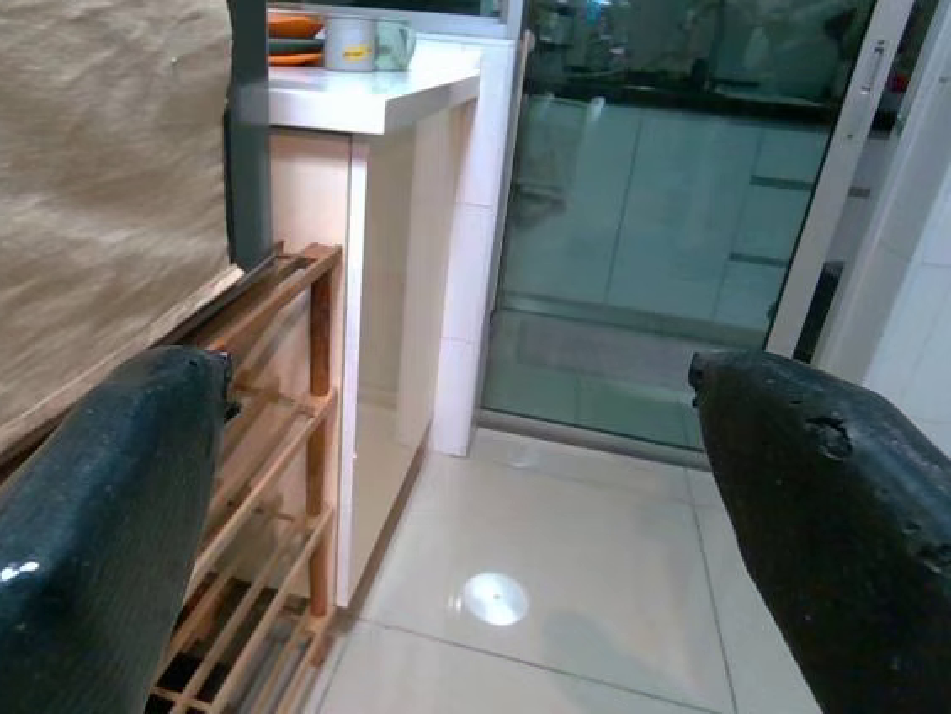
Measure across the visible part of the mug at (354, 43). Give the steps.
Real size ≈ 7.0 cm
Endpoints: (326, 41), (374, 45)
Size in the image = sqrt((374 - 326)^2 + (45 - 41)^2) = 48 px
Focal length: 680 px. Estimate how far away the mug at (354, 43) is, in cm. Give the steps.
Depth = focal length * real size / size in the image = 680 * 7.0 / 48 = 99.2 cm
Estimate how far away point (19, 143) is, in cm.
32.9
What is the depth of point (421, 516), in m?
1.208
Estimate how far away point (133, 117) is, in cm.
40.1
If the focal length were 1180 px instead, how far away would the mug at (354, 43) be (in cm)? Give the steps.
Depth = focal length * real size / size in the image = 1180 * 7.0 / 48 = 172.1 cm
